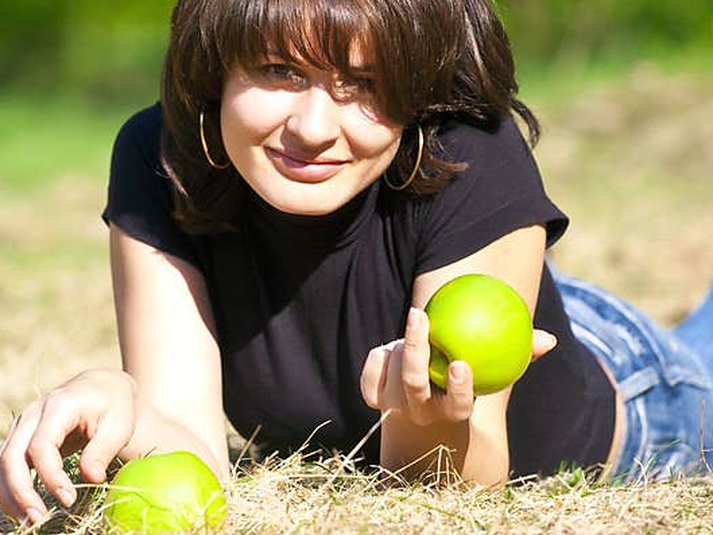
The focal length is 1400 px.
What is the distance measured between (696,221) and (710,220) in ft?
0.44

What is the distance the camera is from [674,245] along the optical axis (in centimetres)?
697

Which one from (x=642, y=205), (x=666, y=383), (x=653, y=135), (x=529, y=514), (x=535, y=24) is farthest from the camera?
(x=535, y=24)

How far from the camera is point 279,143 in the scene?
271cm

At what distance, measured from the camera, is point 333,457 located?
3.16m

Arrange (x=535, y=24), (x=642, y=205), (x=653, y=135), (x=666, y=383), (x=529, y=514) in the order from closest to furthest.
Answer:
(x=529, y=514)
(x=666, y=383)
(x=642, y=205)
(x=653, y=135)
(x=535, y=24)

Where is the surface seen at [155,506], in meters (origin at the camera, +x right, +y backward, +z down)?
(-0.36, -2.54, 0.43)

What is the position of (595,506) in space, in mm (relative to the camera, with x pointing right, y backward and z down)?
(465, -2784, 465)

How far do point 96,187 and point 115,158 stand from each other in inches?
255

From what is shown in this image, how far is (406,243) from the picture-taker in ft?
9.84

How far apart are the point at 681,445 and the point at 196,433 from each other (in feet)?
4.90

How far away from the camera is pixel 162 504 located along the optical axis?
2.54 m

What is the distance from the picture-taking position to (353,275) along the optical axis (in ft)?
9.95

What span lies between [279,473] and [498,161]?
805mm

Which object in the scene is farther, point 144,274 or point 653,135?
point 653,135

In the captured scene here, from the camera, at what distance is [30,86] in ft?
68.3

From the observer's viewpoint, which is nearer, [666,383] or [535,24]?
[666,383]

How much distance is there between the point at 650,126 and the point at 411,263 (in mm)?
7718

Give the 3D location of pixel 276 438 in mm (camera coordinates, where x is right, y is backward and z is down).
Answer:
(-187, -3301, 401)

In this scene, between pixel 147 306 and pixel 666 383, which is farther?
pixel 666 383

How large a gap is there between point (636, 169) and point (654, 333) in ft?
19.5

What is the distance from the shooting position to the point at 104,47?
22.1 m

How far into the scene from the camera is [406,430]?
2.86 metres
